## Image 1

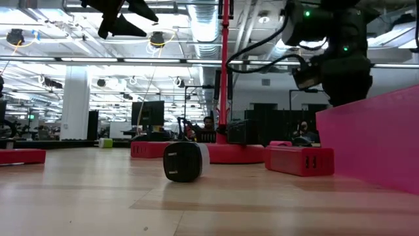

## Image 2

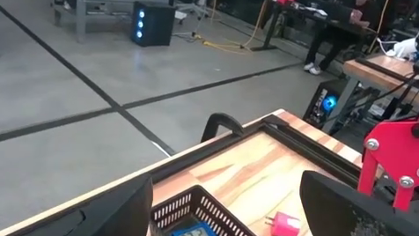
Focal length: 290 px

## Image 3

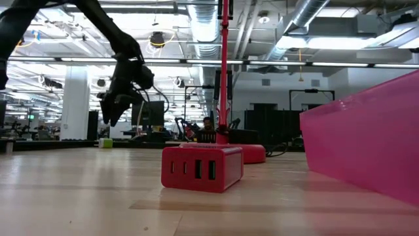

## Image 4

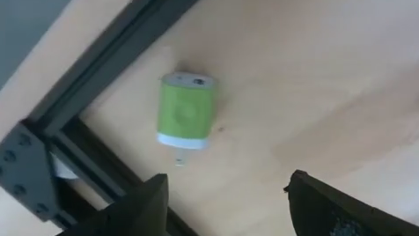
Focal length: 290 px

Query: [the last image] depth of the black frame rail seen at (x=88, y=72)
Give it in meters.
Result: 0.18 meters.
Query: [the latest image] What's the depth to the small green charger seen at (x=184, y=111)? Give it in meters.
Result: 0.16 meters.
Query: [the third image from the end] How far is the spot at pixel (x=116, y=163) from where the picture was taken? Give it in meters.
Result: 1.82 meters.
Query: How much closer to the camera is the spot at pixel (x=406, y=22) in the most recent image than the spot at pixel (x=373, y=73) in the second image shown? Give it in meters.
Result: 1.71 meters.
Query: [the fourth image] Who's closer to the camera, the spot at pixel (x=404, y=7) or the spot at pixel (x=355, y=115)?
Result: The spot at pixel (x=404, y=7).
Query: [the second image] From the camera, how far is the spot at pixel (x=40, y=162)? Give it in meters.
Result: 1.68 meters.
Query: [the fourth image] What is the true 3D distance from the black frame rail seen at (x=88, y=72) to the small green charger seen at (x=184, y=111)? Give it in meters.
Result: 0.07 meters.
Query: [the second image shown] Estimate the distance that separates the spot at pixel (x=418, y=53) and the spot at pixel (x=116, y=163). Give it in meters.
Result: 2.57 meters.
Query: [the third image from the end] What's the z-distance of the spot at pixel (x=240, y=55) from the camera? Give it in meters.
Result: 4.60 meters.
